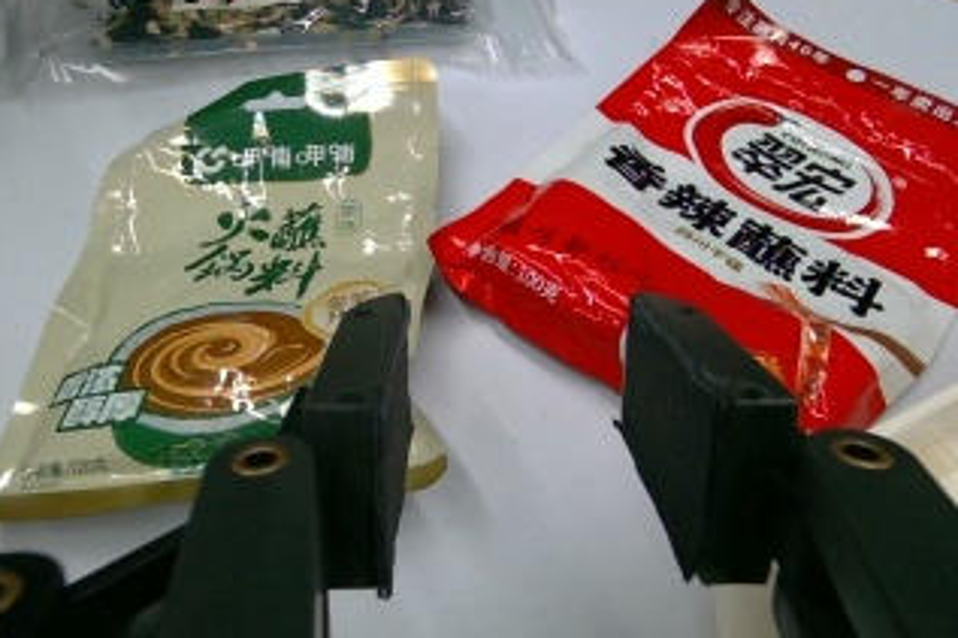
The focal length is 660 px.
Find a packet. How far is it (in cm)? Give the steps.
Location: (772, 185)
Edge pixels: (577, 125), (944, 329)
Size in the image = √((944 − 577)² + (329 − 125)²) = 420 px
True size ≈ 15.4 cm
Depth = focal length × true size ÷ size in the image = 660 × 15.4 ÷ 420 = 24.2 cm
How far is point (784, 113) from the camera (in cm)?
28.6
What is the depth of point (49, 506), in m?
0.17
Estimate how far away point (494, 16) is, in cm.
32.3
